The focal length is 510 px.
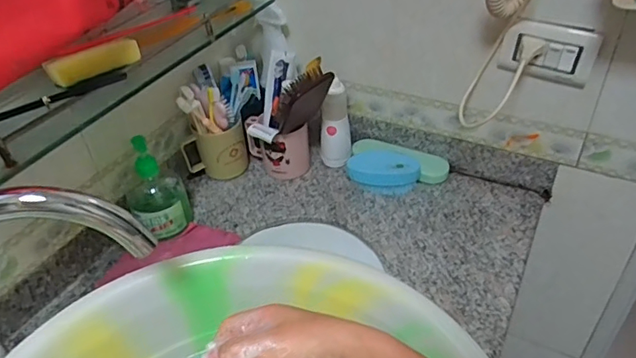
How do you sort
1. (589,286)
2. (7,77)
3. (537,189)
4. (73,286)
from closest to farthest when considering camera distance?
1. (7,77)
2. (73,286)
3. (537,189)
4. (589,286)

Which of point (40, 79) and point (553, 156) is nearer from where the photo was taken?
point (40, 79)

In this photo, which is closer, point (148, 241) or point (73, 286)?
point (148, 241)

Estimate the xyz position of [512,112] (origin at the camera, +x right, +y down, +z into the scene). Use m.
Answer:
(0.292, -0.100, 0.759)

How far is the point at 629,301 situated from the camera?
0.89m

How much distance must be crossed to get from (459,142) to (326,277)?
430 mm

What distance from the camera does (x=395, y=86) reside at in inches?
32.83

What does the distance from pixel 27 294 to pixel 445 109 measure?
0.66 metres

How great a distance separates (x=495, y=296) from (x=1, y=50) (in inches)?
24.00

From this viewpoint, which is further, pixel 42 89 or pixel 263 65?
pixel 263 65

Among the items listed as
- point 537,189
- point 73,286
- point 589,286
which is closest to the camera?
point 73,286

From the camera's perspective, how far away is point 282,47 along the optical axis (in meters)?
0.85

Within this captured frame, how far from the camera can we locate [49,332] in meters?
0.47

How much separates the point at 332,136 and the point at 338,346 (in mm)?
534

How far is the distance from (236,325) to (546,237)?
0.67 metres

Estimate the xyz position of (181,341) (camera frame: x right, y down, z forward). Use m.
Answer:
(-0.146, 0.173, 0.541)

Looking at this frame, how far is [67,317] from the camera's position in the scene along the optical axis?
0.48 meters

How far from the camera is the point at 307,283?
0.52 m

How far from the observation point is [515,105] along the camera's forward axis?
2.456 ft

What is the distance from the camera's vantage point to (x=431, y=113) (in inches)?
32.72

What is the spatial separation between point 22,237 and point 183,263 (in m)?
0.27

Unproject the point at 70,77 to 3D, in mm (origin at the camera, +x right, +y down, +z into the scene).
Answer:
(-268, -110, 548)

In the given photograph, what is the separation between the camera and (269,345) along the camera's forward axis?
36.6 cm
